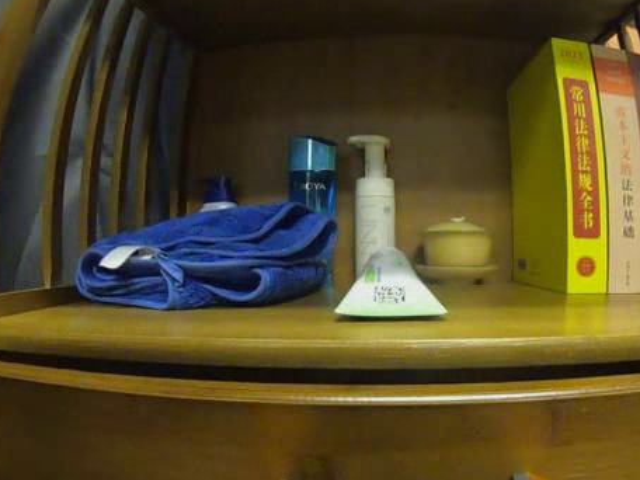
Q: I want to know how far the folded blue towel at column 209, row 257 is from the camera.
A: Looks like 307 mm.
Q: What distance separates the tube at column 390, row 287 from the camera?
A: About 256 mm from the camera.
Q: What is the distance between the camera and the pump bottle at column 374, row 198?
A: Maybe 510 mm.
